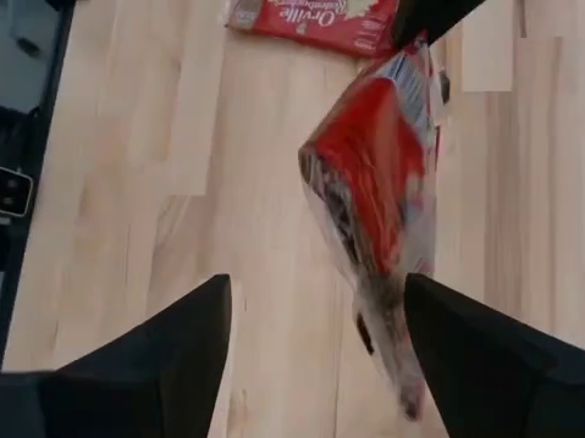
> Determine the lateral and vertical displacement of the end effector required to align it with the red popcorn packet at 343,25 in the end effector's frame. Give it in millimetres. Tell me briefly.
Go 46 mm right and 99 mm up.
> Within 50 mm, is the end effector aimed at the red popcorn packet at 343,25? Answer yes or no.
no
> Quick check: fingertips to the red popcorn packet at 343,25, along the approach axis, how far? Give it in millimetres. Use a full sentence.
Counting only the direction the gripper points, the red popcorn packet at 343,25 is ahead of the jaw tips by 327 mm.
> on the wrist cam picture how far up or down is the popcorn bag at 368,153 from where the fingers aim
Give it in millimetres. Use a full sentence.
In the end effector frame, the vertical misalignment between the approach axis and the popcorn bag at 368,153 is 37 mm up.
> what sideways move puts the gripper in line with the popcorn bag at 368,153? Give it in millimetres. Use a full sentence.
The TCP must translate sideways to align with the popcorn bag at 368,153, by 11 mm right.
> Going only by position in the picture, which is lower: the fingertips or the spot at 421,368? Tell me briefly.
The spot at 421,368 is lower in the picture.
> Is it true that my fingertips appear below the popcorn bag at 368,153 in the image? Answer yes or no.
Yes.
